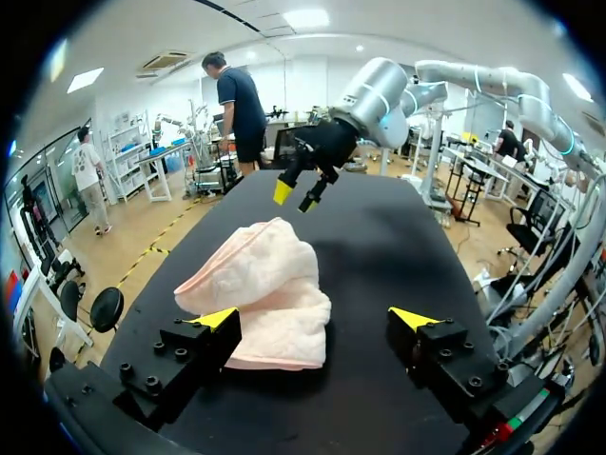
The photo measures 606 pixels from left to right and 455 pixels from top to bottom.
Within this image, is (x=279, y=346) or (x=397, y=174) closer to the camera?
(x=279, y=346)

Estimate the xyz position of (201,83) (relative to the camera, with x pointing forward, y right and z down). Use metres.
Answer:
(3.746, -2.678, -3.768)

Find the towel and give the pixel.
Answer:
[260, 295]

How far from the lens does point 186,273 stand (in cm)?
36.4

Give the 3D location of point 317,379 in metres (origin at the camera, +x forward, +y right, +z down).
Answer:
(0.203, 0.016, 0.192)

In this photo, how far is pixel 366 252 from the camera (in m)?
0.40

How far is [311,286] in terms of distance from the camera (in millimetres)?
271

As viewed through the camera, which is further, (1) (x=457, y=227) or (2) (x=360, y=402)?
(1) (x=457, y=227)

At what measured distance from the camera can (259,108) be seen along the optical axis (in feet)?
4.56

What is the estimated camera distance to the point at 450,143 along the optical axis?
11.276 ft

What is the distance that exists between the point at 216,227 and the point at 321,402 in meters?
0.46

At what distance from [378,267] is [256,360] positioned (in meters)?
0.28

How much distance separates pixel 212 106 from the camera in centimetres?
418.9

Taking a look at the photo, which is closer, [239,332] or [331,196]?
[239,332]

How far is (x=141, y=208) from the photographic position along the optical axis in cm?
235.4

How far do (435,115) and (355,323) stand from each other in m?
2.33

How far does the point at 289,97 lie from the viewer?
409.3 cm

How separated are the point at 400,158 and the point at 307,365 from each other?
423.8 centimetres
